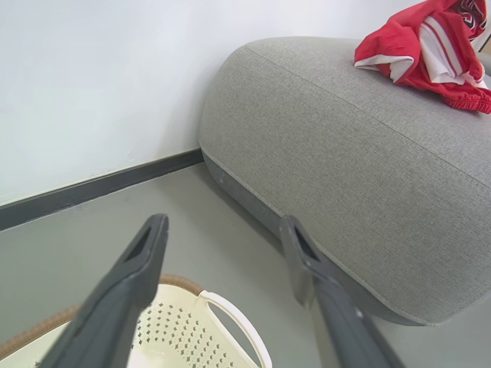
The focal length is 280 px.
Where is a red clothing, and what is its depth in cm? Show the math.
Pixel: (430, 55)
Endpoints: (354, 52), (474, 52)
Size in the image = 474 - 354 = 120 px
Actual size ≈ 16.2 cm
Distance = focal length × actual size / size in the image = 280 × 16.2 / 120 = 37.8 cm
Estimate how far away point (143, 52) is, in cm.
44.8
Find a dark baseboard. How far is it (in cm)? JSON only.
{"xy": [21, 209], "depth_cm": 46.7}
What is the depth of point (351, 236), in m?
0.427
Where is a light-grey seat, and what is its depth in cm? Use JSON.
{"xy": [360, 183], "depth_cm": 39.2}
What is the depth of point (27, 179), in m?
0.450
